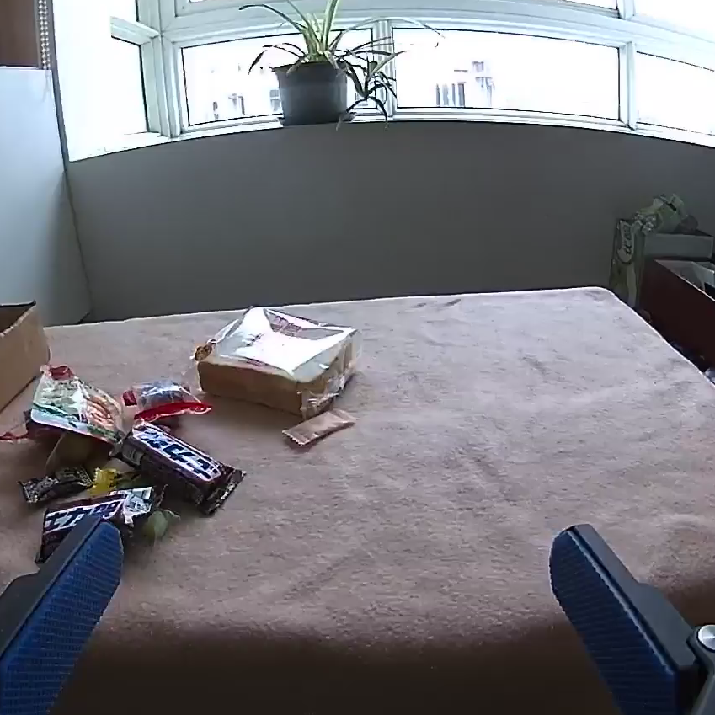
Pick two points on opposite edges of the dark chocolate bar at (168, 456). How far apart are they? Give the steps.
Physical size ~ 7.1 cm
Opposite edges: (130, 432), (228, 496)
Size in the image = sqrt((228 - 130)**2 + (496 - 432)**2) = 117 px
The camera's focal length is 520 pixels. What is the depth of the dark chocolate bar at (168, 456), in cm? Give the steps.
Depth = focal length * physical size / size in the image = 520 * 7.1 / 117 = 31.6 cm
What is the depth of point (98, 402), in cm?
36.4
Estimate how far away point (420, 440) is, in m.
0.333
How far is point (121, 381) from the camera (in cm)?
43.8
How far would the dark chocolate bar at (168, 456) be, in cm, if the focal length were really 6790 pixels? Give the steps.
Depth = focal length * physical size / size in the image = 6790 * 7.1 / 117 = 412.0 cm
